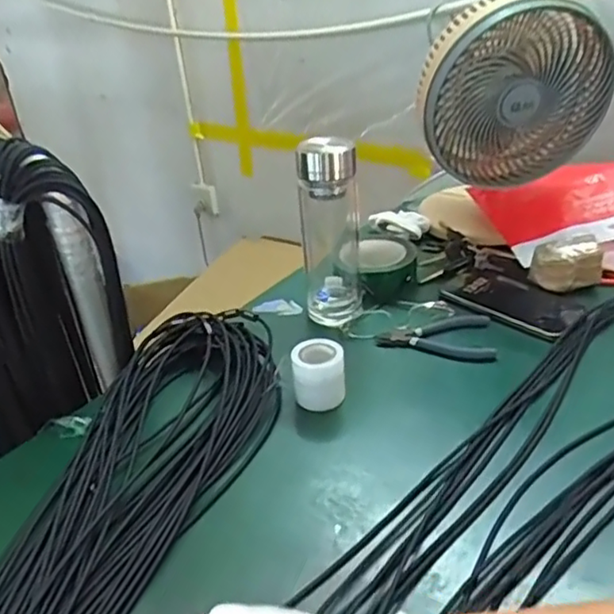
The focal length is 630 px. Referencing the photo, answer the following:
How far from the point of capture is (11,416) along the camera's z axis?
0.703 metres

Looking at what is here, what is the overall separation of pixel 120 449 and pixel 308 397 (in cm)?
18.0

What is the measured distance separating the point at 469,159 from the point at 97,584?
2.155 ft

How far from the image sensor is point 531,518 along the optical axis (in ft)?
1.594

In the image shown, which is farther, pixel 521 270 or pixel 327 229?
pixel 521 270

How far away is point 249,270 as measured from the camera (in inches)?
66.41

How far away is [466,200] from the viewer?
2.995 feet

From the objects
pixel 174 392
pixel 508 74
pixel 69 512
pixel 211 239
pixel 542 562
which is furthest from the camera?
pixel 211 239

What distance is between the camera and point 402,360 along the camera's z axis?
0.673 meters

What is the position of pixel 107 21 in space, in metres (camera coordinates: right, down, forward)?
(-0.586, -0.837, 1.861)

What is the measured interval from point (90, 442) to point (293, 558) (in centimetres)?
20.5

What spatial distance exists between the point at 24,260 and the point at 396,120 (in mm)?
915

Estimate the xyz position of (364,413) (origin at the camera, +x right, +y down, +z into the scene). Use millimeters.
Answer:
(55, 103, 611)

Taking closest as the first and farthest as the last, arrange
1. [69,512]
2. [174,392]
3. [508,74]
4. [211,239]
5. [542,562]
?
[542,562] → [69,512] → [174,392] → [508,74] → [211,239]

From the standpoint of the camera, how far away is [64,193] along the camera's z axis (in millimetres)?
578

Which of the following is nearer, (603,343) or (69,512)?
(69,512)

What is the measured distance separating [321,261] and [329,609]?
0.412 m

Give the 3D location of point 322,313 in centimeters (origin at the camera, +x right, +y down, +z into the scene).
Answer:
(1.8, 0.8, 73.9)

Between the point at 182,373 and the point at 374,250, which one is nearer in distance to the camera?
the point at 182,373

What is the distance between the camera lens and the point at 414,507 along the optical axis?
509 mm

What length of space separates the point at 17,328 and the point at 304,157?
33.4cm

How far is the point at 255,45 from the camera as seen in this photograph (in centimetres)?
148.2

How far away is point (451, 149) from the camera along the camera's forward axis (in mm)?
817
